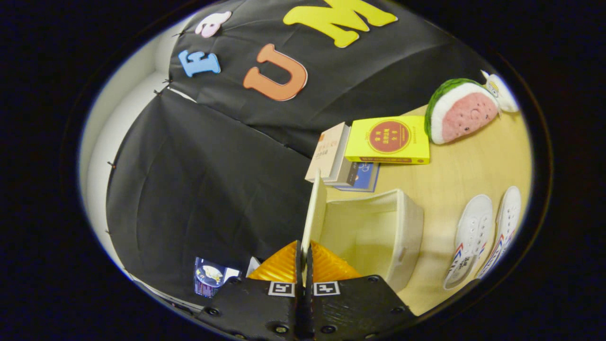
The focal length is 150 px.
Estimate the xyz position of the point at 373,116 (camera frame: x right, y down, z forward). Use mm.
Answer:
(318, -322, 640)

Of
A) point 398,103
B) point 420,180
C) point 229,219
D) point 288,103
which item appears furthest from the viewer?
point 229,219

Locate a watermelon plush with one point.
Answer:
(461,111)

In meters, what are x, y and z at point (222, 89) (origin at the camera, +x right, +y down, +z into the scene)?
(-0.512, -0.585, 0.671)

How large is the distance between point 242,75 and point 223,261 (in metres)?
1.33

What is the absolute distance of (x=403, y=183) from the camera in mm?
378

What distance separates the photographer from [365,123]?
49.1 cm

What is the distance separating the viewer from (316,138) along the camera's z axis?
0.90m

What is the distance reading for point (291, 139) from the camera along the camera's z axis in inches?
37.72

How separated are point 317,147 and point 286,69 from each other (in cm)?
46.0

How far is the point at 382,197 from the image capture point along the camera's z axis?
0.27 meters

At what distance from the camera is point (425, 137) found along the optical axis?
0.33 meters

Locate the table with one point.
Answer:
[454,180]

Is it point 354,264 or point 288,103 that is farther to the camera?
point 288,103

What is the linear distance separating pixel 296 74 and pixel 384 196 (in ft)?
2.16

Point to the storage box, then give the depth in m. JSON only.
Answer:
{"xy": [410, 223], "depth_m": 0.218}

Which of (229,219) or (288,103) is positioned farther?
(229,219)

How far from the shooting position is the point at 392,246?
1.009 feet

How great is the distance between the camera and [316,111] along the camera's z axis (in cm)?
72.0

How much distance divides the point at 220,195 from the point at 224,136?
16.85 inches
